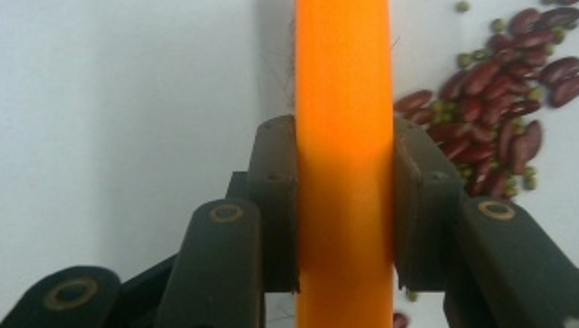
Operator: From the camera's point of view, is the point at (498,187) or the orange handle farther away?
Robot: The point at (498,187)
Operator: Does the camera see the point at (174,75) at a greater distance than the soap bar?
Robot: Not in frame
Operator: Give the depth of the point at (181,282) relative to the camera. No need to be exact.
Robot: 6 centimetres
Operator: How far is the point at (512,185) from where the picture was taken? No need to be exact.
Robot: 15 centimetres
